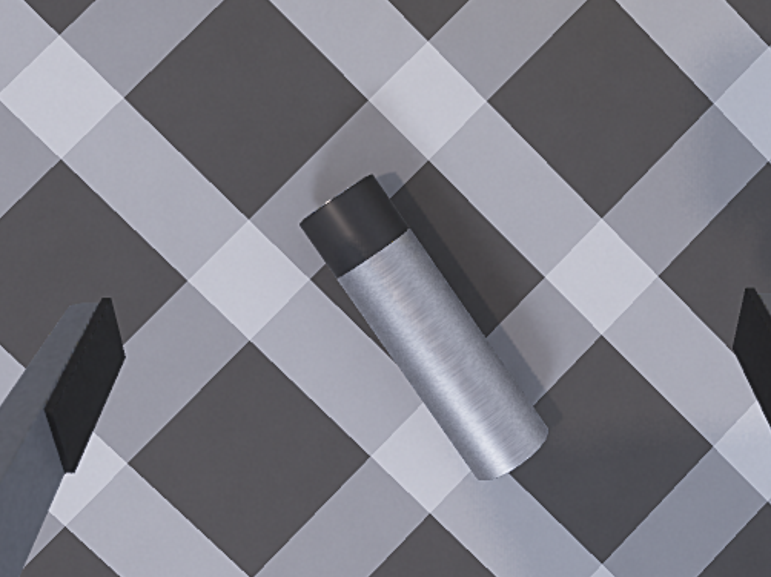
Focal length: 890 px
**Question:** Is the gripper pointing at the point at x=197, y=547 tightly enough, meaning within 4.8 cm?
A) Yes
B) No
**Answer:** B

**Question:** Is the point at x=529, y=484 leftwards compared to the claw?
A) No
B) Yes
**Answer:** A

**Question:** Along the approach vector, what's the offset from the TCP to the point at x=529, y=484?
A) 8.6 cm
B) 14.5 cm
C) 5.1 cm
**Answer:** C

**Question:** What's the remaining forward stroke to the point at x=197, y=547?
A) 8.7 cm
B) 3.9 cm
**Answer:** B

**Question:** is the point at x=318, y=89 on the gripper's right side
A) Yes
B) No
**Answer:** B

